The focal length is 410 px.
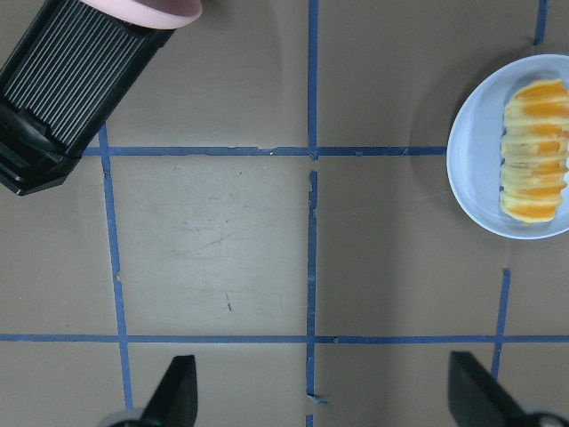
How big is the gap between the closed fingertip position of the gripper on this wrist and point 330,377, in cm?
41.2

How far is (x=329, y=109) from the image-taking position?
0.461 metres

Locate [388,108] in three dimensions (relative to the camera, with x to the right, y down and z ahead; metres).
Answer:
(0.114, -0.120, 0.460)

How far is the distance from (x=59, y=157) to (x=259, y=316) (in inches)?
11.58

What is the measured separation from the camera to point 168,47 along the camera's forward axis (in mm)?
446

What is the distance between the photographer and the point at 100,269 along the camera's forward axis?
0.507 metres

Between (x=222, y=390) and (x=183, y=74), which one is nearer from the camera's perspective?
(x=183, y=74)

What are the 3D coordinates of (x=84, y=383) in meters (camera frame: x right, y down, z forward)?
(-0.268, 0.223, 0.544)

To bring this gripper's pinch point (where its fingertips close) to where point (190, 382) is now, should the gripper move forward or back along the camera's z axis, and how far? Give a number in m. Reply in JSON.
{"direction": "back", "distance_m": 0.021}

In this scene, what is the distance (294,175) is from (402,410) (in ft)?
1.138

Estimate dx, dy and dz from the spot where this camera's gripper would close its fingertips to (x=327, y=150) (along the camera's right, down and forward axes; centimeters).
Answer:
(3.4, -13.1, 31.2)

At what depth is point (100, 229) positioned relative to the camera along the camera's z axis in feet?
1.623

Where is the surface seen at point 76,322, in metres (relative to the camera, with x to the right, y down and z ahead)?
(-0.267, 0.136, 0.523)

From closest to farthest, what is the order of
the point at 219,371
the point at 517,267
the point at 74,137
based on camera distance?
the point at 74,137
the point at 517,267
the point at 219,371

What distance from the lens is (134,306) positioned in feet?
1.699

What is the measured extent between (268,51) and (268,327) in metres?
0.330

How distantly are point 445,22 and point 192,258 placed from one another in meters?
0.390

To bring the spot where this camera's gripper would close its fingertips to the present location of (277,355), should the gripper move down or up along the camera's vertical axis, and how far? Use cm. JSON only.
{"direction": "down", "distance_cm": 12.3}

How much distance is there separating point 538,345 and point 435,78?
1.191 ft

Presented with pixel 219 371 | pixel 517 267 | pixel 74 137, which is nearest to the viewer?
pixel 74 137

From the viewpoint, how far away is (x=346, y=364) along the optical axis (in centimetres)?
53.5

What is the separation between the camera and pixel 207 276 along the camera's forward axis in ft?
1.667

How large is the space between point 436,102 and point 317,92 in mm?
133

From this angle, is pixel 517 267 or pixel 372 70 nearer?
pixel 372 70

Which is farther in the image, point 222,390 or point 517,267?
point 222,390

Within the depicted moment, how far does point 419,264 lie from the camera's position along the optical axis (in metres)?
0.503

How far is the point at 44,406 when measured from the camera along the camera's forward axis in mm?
552
